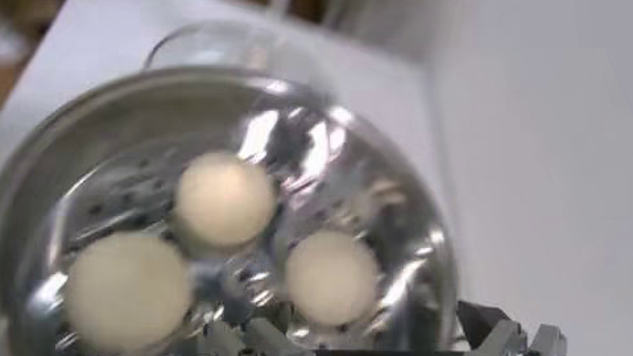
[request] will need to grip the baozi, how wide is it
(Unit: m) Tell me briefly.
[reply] About 0.074 m across.
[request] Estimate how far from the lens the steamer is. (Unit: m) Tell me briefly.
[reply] That's 0.256 m.
